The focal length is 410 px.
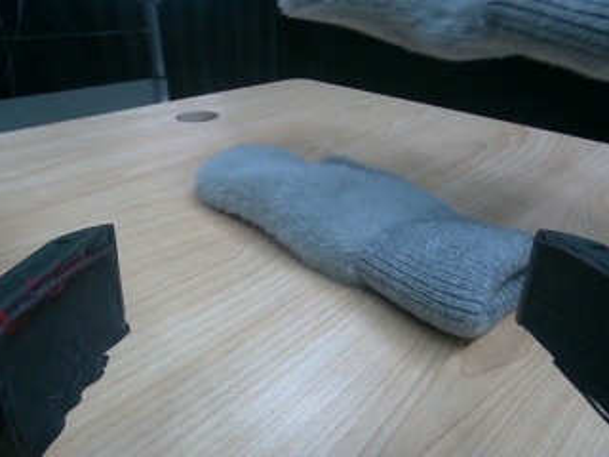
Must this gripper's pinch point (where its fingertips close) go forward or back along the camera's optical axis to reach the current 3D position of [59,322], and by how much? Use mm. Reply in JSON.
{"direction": "back", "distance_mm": 47}

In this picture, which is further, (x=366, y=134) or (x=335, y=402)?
(x=366, y=134)

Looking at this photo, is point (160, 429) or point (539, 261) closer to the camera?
point (539, 261)

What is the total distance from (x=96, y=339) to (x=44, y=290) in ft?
0.063

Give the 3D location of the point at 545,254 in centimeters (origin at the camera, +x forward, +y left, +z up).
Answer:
(8.7, -4.9, -0.5)

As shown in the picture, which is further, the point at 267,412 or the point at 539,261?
the point at 267,412

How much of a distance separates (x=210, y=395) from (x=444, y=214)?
0.155 metres

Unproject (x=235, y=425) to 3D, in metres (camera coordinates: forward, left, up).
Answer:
(0.143, 0.024, -0.069)

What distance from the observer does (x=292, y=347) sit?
17.6 cm

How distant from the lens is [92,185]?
30.8cm

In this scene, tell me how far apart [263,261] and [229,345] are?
6.4 cm

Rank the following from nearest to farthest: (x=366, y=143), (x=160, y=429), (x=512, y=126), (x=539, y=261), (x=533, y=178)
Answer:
(x=539, y=261), (x=160, y=429), (x=533, y=178), (x=366, y=143), (x=512, y=126)

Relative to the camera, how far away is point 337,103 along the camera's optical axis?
0.540 metres

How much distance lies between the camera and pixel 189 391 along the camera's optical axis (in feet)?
0.505

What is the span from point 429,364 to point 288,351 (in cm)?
5.8

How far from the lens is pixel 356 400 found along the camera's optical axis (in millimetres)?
154

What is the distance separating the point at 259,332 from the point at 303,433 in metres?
0.051

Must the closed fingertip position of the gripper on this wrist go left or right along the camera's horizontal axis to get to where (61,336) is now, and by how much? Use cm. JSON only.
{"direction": "left", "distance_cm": 4.4}

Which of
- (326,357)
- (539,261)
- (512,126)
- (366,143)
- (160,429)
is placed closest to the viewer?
(539,261)

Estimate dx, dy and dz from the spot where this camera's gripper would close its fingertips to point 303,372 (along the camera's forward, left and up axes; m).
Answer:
(0.051, 0.004, -0.050)

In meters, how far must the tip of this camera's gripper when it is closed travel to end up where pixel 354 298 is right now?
0.098

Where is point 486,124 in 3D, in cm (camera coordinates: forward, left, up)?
(47.4, -20.3, 11.7)

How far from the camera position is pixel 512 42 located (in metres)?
0.201

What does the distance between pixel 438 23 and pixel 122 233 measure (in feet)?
0.707

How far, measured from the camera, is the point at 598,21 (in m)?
0.178

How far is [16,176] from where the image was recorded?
32.0 centimetres

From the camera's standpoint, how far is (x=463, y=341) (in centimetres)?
18.2
